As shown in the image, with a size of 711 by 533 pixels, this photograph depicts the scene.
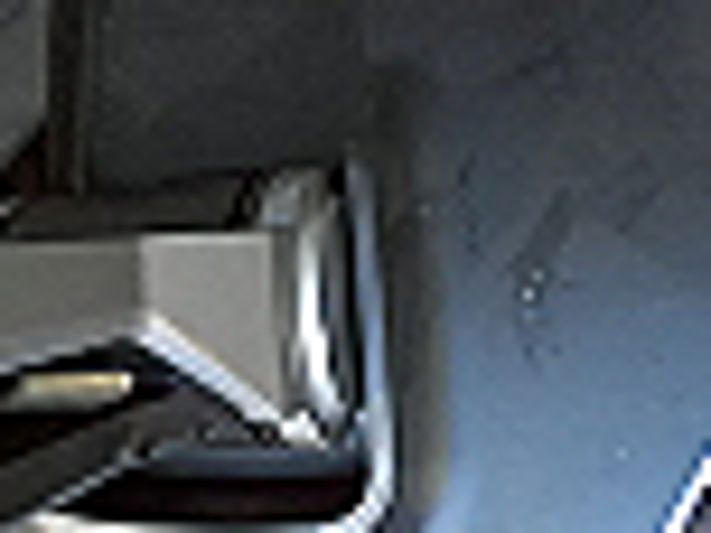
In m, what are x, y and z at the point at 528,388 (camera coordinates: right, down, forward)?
(0.078, 0.055, 0.381)

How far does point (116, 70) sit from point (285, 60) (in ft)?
0.356

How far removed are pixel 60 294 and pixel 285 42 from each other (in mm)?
280

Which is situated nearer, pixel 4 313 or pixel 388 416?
pixel 4 313

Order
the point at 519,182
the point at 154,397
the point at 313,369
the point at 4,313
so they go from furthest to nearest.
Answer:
the point at 519,182 → the point at 313,369 → the point at 154,397 → the point at 4,313

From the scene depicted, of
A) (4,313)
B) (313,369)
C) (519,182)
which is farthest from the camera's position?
(519,182)

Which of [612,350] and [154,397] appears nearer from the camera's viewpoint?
[154,397]

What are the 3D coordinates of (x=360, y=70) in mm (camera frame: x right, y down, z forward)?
(2, -100, 411)

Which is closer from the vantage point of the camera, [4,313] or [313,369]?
[4,313]

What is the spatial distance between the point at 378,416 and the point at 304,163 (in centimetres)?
14.6

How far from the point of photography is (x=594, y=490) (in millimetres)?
372

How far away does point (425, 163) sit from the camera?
39.9 centimetres

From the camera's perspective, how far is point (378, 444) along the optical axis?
0.374m

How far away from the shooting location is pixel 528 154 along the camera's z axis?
38.8 centimetres

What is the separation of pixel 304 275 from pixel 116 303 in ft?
0.343

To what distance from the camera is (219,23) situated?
46.7cm

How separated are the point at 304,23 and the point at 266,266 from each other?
198 mm

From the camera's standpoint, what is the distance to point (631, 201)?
376 mm

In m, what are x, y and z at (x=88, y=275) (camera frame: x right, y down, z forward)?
(-0.074, 0.003, 0.224)

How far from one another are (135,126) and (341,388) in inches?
8.61

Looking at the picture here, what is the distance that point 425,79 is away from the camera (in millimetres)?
402

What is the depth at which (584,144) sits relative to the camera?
0.382m

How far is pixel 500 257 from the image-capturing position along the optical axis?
1.272 feet
